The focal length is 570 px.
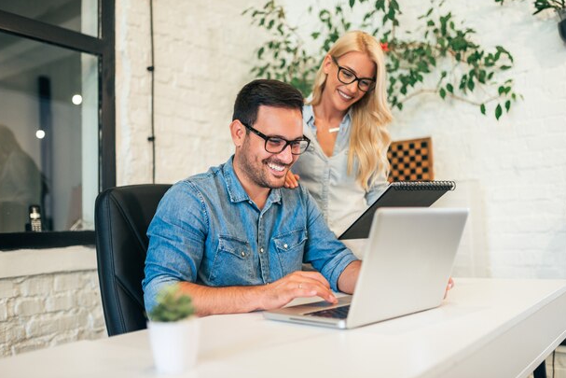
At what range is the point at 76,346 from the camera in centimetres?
96

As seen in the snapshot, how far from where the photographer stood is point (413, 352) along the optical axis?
2.84ft

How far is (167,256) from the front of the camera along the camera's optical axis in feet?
4.45

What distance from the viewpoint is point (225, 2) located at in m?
3.28

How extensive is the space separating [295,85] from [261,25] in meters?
0.52

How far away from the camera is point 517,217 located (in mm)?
2671

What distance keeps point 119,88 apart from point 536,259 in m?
2.10

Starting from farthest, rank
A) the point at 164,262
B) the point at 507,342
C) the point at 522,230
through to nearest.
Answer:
1. the point at 522,230
2. the point at 164,262
3. the point at 507,342

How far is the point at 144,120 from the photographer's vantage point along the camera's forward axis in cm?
277

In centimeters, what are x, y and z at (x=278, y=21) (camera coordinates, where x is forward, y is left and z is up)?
(352, 3, 103)

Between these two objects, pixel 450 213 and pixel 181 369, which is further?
pixel 450 213

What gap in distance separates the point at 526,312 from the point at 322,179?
1.07 metres

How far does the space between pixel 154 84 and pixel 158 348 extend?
2.24 meters

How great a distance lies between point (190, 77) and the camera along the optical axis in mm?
3027

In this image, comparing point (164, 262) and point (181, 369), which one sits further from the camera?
point (164, 262)

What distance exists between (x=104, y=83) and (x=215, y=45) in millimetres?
795

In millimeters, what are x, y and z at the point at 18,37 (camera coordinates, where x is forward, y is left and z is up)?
(2329, 1086, 620)

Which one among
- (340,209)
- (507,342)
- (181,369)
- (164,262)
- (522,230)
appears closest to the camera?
(181,369)

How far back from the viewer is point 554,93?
2581mm

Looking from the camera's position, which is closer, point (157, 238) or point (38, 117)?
point (157, 238)

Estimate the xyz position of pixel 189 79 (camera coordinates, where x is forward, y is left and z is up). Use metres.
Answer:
(3.02, 0.50, 0.58)

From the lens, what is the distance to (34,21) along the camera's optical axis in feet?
7.71

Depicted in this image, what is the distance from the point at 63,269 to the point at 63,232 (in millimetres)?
151
